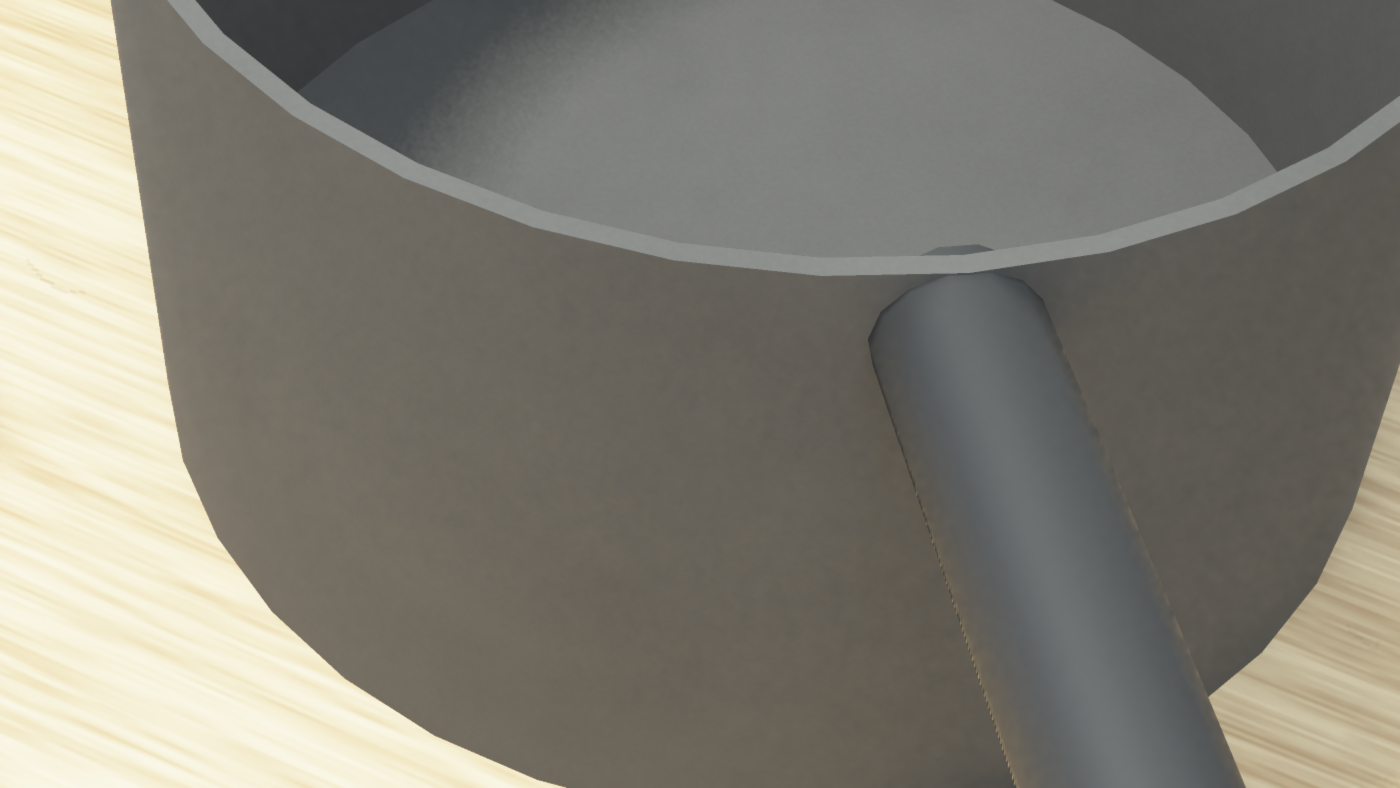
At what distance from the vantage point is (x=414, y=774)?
48.7 cm

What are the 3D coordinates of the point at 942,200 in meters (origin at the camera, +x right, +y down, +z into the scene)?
(0.041, -0.032, 0.565)

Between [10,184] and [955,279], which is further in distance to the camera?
[10,184]

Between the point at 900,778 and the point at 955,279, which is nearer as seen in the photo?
the point at 955,279

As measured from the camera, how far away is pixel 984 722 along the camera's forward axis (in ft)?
1.549

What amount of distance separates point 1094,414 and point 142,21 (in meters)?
0.133

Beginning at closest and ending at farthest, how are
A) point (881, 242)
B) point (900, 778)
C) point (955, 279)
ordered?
point (955, 279) < point (900, 778) < point (881, 242)

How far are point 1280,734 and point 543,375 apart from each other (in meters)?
0.141

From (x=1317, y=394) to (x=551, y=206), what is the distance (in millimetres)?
153

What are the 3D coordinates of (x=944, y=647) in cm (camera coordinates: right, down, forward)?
(3.3, 3.4, 45.6)

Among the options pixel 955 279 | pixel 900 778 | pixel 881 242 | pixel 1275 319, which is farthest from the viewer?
pixel 881 242

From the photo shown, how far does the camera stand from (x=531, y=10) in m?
0.593

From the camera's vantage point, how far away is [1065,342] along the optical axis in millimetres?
412

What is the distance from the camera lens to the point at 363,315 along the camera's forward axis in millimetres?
430

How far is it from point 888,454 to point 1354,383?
0.081 m

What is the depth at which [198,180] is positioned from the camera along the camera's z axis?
44.5 centimetres

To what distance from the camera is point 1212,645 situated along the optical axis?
0.489m

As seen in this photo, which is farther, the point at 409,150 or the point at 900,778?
the point at 409,150

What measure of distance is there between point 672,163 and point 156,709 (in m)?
0.136

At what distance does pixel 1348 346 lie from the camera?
1.491 ft

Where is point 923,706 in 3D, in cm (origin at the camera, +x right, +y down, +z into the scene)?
(3.1, 4.3, 46.5)

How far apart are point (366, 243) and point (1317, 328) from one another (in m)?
0.124

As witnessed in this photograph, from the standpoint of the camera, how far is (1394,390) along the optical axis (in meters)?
0.546
